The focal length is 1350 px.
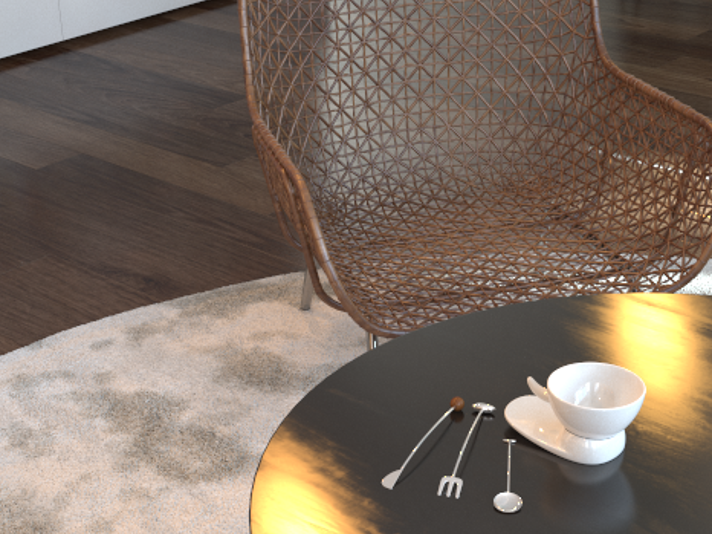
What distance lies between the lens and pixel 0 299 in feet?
8.96

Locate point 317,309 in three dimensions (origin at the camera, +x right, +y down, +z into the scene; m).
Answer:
(-0.08, 0.08, 2.64)

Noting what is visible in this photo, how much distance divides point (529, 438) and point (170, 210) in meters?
1.94

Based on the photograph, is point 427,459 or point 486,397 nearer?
point 427,459

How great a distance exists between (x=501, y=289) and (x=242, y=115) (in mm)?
1650

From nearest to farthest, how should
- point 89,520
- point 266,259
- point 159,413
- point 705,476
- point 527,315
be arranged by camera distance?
1. point 705,476
2. point 527,315
3. point 89,520
4. point 159,413
5. point 266,259

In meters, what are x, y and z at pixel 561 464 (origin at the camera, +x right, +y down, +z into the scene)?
(0.20, 0.19, 1.29)

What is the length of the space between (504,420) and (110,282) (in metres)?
1.58

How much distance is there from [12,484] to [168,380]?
0.39m

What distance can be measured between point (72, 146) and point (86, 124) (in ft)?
0.56

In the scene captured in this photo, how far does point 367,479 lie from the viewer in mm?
1272

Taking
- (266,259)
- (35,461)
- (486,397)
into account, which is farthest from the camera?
(266,259)

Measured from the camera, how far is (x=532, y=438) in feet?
4.33

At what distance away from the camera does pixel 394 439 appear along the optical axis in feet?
4.38

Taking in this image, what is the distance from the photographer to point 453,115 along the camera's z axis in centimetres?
371

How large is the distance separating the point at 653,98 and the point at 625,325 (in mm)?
960

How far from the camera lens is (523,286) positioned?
2.29 metres

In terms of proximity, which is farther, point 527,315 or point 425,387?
point 527,315

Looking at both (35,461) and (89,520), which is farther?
(35,461)

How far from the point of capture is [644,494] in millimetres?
1244

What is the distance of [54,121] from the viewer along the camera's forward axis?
3753mm

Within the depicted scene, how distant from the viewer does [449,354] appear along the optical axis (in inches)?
58.9

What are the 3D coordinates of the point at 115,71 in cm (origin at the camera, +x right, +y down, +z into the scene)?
(-74, -60, 418)
